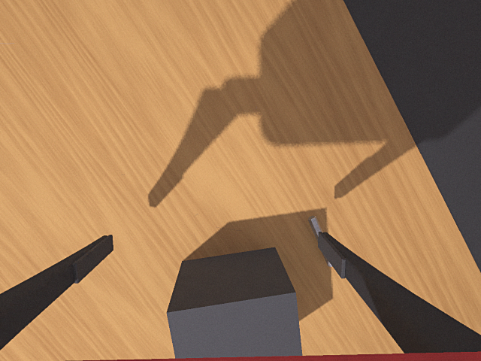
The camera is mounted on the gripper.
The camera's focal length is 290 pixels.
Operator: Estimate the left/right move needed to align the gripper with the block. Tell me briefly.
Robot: 9 millimetres right, roughly.
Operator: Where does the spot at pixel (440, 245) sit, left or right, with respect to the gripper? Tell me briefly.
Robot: Hmm, right.
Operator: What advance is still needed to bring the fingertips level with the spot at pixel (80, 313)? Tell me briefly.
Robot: 27 millimetres in the pointing direction.
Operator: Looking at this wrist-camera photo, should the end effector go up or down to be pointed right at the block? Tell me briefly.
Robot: The gripper should go down.
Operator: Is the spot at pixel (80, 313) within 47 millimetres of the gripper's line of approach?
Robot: No.
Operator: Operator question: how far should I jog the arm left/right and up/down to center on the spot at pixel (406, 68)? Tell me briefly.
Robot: Translate 106 millimetres right and 88 millimetres up.
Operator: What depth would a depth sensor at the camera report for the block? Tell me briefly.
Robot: 125 millimetres.
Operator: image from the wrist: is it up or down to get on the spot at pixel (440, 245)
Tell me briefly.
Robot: Go down.
